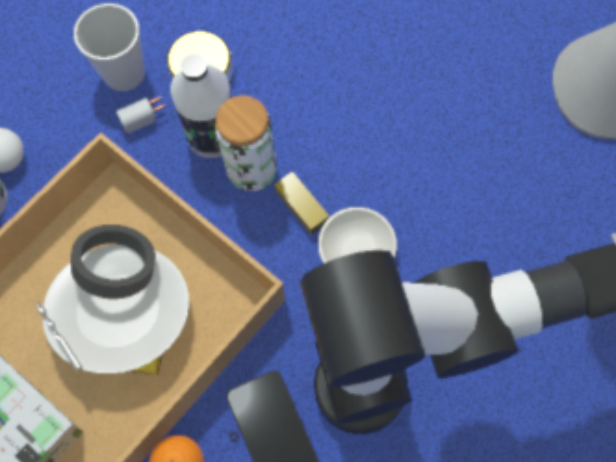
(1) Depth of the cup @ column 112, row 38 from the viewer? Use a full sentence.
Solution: The cup @ column 112, row 38 has a depth from the camera of 1.24 m.
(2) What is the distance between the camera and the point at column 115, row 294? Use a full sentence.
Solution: The point at column 115, row 294 appears at a camera distance of 1.10 m.
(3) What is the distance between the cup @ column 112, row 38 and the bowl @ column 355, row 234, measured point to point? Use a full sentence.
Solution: The estimated distance from the bowl @ column 355, row 234 to the cup @ column 112, row 38 is 0.42 m.
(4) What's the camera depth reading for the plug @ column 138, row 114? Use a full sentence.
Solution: The depth at the plug @ column 138, row 114 is 1.22 m.
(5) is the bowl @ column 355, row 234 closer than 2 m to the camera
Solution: yep
